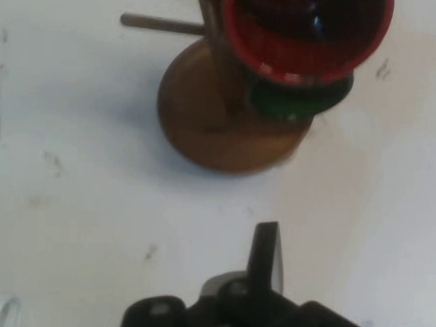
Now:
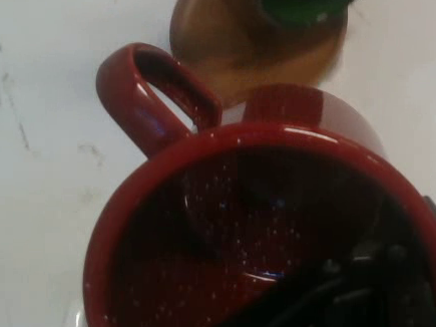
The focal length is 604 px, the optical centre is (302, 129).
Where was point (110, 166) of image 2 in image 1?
[67, 179]
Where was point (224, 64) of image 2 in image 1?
[197, 125]
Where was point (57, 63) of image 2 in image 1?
[51, 73]
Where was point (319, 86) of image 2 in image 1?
[270, 170]
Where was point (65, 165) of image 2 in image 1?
[27, 165]
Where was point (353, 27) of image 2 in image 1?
[314, 131]
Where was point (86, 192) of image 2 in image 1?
[38, 195]
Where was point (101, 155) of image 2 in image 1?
[62, 167]
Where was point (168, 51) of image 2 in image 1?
[153, 96]
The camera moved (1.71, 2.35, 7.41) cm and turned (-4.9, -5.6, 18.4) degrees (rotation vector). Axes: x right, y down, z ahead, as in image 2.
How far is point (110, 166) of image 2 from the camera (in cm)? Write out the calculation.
Match in image 1: (67, 179)
Lens distortion: small
Without the rotation = (67, 179) rotated by (4.9, 5.6, -18.4) degrees = (152, 187)
Parallax in x = 152 - 110 = 42 px
Pixels from centre = 152 - 302 = -150 px
Depth = (focal length · move right - pixels from centre · move ahead) / parallax = (604 · 1.71 - (-150) · 7.41) / 42 = (1032.84 - (-1111.5)) / 42 = 2144.34 / 42 = 51.1 cm
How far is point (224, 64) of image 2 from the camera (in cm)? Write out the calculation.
Match in image 1: (197, 125)
Lens distortion: small
Without the rotation = (197, 125) rotated by (4.9, 5.6, -18.4) degrees = (252, 98)
Parallax in y = 98 - 64 = 34 px
Pixels from centre = 98 - 129 = -31 px
Depth = (focal length · move down - pixels from centre · move ahead) / parallax = (604 · 2.35 - (-31) · 7.41) / 34 = (1419.4 - (-229.71)) / 34 = 1649.11 / 34 = 48.5 cm
